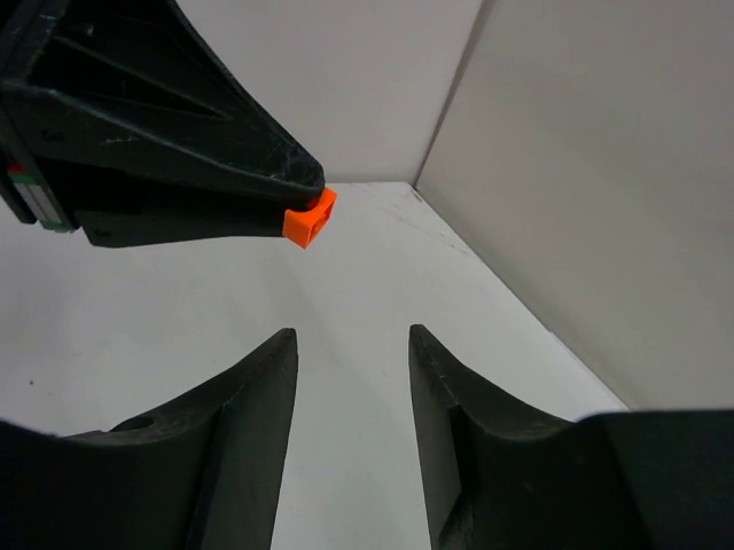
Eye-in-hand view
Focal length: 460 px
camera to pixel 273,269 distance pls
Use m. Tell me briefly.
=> The z-distance from the camera to pixel 273,269 is 0.584 meters.
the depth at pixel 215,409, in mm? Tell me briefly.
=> The estimated depth of pixel 215,409 from the camera is 81 millimeters.
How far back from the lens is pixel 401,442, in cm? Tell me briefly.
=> Relative to the camera, pixel 401,442 sits at a depth of 43.9 centimeters.
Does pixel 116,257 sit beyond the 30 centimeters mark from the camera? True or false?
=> True
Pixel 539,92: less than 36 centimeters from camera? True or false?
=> False
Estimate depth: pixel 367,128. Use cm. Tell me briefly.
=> The camera sees pixel 367,128 at a depth of 76.5 centimeters.
